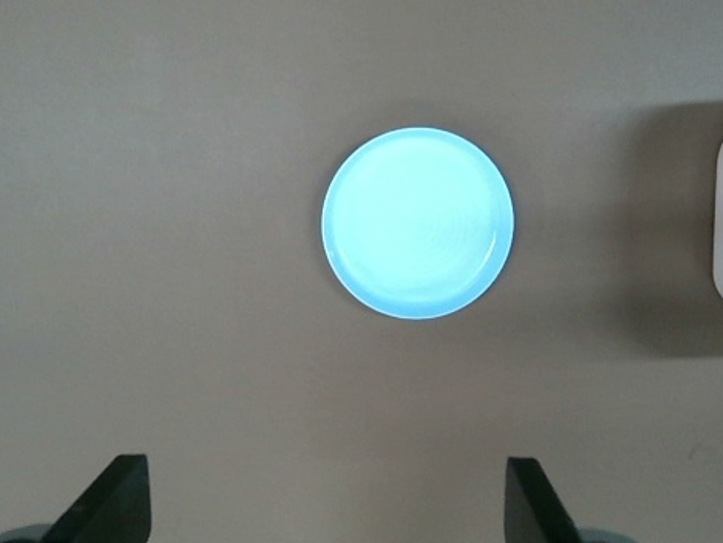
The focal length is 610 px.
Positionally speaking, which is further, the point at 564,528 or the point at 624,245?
the point at 624,245

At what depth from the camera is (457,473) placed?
64.5 cm

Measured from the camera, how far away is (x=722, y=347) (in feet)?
2.032

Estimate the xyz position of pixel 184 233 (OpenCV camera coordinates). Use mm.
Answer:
(-178, -39, 607)

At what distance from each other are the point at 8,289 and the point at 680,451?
722 mm

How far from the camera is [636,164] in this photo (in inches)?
23.26

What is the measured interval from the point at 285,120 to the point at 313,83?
45 millimetres

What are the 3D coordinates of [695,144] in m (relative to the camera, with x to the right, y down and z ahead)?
(0.329, -0.125, 0.587)

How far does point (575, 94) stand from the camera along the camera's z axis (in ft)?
1.905

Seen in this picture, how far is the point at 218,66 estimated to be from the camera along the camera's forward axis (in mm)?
581

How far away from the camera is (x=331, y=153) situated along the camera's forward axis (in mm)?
593

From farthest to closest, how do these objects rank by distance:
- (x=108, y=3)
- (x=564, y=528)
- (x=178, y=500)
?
(x=178, y=500) > (x=108, y=3) > (x=564, y=528)

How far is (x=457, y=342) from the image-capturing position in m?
0.622

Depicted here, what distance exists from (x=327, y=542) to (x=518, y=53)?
54.3 cm

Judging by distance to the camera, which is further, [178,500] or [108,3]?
[178,500]

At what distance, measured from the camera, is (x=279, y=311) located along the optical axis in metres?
0.619

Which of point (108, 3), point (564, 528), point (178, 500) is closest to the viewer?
point (564, 528)

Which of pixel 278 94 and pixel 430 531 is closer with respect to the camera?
pixel 278 94

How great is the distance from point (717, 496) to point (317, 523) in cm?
43.2

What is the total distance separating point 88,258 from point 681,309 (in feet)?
1.993

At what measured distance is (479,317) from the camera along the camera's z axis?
61.8 cm

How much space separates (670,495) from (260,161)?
55.7 cm

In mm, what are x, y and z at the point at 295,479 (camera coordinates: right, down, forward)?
(-71, 222, 648)
